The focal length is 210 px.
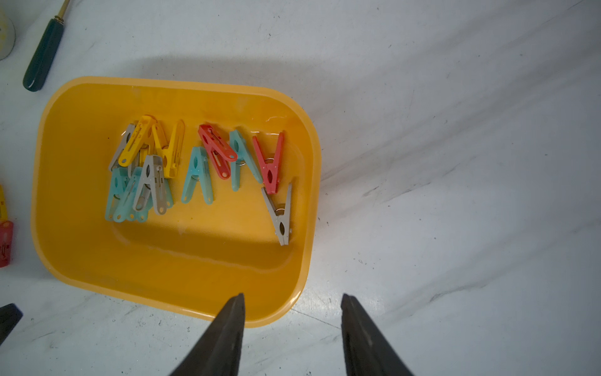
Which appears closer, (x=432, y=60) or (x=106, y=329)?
(x=432, y=60)

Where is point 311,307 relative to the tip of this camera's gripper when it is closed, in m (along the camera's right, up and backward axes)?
(0.017, -0.062, -0.117)

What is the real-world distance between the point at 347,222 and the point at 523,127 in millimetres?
170

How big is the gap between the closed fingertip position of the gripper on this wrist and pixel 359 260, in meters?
0.127

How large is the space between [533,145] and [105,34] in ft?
1.495

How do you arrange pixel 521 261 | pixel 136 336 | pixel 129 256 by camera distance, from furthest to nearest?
pixel 136 336
pixel 129 256
pixel 521 261

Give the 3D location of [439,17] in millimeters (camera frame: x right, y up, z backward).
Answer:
(134, 146, -193)

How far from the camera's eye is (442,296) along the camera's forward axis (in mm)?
194

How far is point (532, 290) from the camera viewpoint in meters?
0.184

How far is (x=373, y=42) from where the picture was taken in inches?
7.93

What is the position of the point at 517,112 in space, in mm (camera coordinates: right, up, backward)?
(196, 61, -184)

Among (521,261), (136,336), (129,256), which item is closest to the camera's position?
(521,261)

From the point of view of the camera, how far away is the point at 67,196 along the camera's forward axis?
19.5 centimetres

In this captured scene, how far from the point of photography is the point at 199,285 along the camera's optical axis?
187 mm

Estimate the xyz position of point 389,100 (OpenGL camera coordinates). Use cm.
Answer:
(9.0, 7.7, -19.9)

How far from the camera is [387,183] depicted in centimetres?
20.0

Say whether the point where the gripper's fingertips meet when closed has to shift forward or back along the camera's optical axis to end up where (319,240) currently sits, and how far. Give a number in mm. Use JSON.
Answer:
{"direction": "forward", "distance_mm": 115}

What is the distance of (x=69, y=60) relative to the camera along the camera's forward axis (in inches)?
10.01

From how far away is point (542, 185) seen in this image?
18.2cm

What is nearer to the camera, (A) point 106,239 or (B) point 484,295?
(B) point 484,295

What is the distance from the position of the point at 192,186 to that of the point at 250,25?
0.556ft

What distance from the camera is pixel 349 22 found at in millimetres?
205

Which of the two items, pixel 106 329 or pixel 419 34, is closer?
pixel 419 34

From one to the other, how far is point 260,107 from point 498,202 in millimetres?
222

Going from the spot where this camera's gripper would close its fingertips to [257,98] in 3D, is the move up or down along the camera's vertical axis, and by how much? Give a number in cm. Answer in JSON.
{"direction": "up", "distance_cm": 11.2}

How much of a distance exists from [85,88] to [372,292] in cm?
30.3

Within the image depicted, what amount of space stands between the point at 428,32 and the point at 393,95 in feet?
0.199
